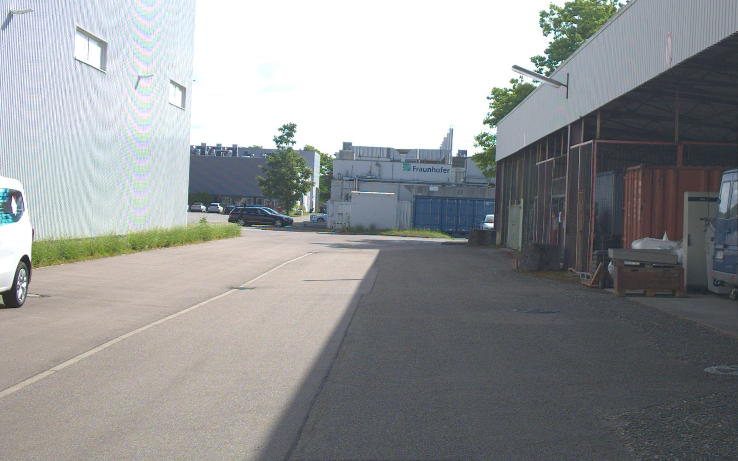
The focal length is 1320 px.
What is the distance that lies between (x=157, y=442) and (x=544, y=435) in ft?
8.63

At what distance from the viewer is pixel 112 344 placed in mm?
14509

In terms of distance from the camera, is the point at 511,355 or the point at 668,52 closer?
the point at 511,355

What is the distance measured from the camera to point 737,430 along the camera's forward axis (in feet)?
30.8

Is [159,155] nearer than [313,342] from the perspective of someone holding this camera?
No

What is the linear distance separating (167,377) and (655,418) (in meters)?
4.39

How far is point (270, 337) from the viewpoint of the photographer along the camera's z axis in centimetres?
1538

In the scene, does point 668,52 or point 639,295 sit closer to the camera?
point 668,52

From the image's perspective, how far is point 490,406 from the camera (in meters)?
10.4

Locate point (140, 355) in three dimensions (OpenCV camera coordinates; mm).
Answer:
(-2320, 1316, 13490)

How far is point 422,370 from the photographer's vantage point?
1250 cm

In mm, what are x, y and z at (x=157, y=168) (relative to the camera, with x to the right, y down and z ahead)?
(-8140, -2222, 51366)

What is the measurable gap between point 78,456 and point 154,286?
16.6m

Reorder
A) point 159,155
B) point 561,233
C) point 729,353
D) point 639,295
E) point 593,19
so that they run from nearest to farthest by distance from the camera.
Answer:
point 729,353
point 639,295
point 561,233
point 159,155
point 593,19

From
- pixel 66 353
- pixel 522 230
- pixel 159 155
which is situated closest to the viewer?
pixel 66 353

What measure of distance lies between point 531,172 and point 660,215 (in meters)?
24.8

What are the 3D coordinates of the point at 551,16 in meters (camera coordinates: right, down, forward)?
(10.03, -11.31, 71.57)

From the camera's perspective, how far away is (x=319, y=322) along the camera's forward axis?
692 inches

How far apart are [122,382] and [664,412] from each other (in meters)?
4.61

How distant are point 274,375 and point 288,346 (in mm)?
2528

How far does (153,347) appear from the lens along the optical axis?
1440 cm

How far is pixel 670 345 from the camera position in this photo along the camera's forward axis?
50.8 feet

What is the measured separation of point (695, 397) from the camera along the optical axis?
437 inches
